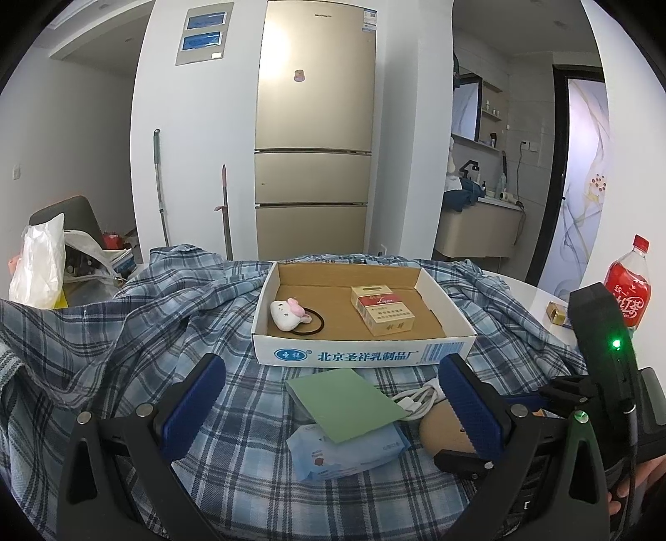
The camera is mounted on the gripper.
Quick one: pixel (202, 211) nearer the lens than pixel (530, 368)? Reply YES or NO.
NO
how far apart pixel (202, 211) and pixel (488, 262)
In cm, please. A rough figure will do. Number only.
240
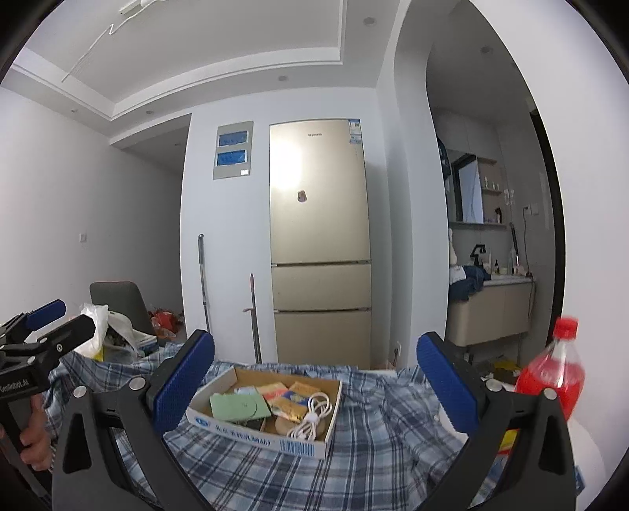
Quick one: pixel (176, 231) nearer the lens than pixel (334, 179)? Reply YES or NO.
NO
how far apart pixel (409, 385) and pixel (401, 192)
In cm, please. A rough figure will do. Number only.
131
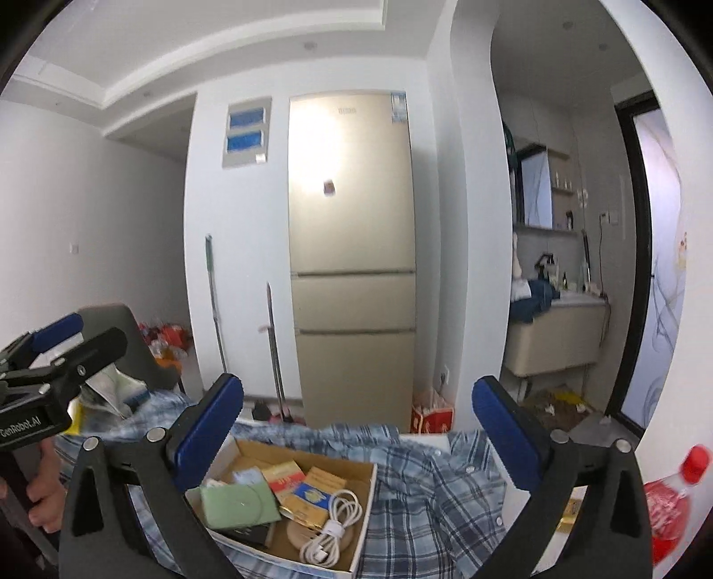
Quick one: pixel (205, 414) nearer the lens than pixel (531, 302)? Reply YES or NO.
YES
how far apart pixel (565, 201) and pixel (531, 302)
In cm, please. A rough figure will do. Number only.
104
